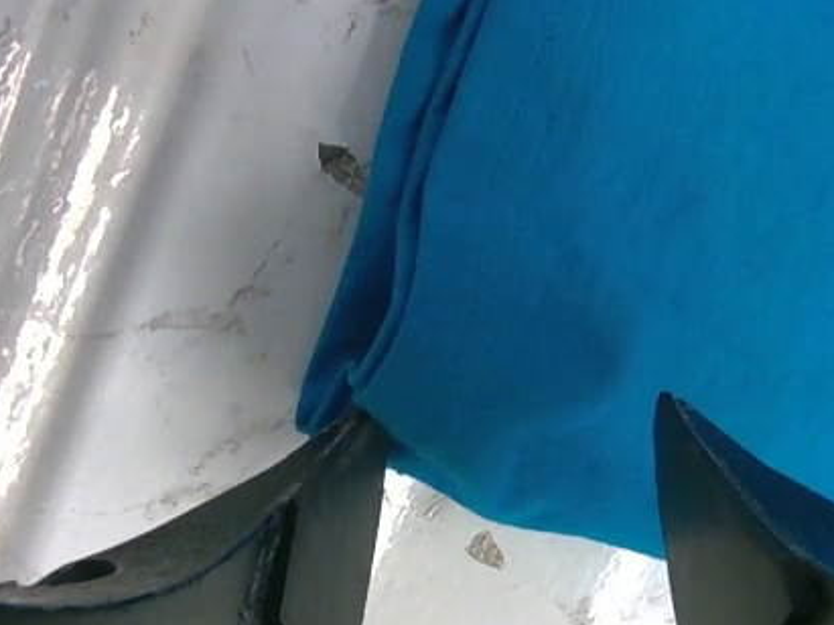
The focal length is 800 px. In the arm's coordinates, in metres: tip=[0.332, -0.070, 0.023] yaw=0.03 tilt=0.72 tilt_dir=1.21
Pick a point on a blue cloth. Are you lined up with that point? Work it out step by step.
Blue cloth: pixel (772, 126)
Spot straight below the gripper: (507, 414)
Error right in the image ≈ 0.059 m
Error up in the image ≈ 0.055 m
Image right, in the arm's axes = (cos(yaw), sin(yaw)) = (cos(0.03), sin(0.03)) = (1.000, 0.030)
Image up, in the arm's axes = (-sin(yaw), cos(yaw)) = (-0.030, 1.000)
Move = error right × image right + error up × image up = 0.059 × (1.000, 0.030) + 0.055 × (-0.030, 1.000) = (0.057, 0.057) m
Goal = tip + move = (0.332, -0.070) + (0.057, 0.057) = (0.389, -0.013) m
Length of the move = √(0.057² + 0.057²) = 0.081 m
Lined up (within 0.02 m)? 0.081 ≥ 0.02, so no
